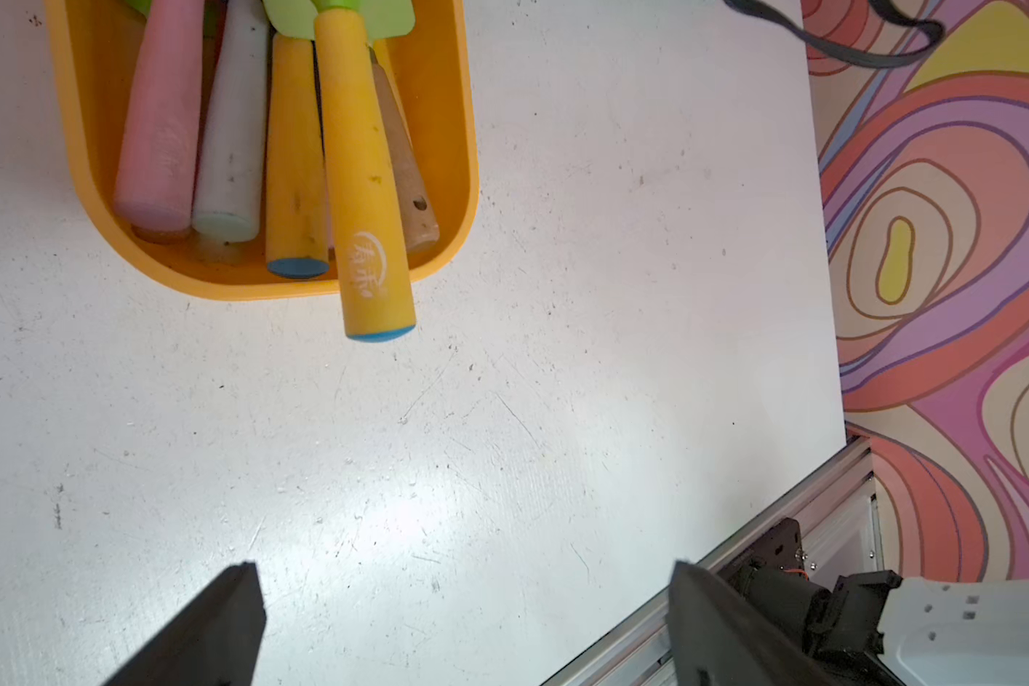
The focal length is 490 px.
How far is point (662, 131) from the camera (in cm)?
42.1
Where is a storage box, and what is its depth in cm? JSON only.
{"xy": [83, 66], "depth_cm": 17.5}
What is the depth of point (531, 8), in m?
0.348
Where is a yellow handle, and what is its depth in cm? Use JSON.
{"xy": [369, 242], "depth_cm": 15.4}
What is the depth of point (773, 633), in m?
0.075
